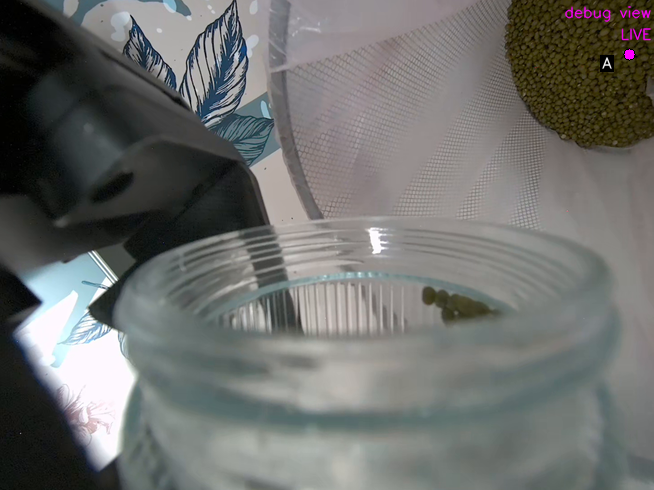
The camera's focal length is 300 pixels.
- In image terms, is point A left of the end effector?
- no
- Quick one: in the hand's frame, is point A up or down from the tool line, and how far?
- up: 10.6 cm
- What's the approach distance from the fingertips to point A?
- 19.0 cm
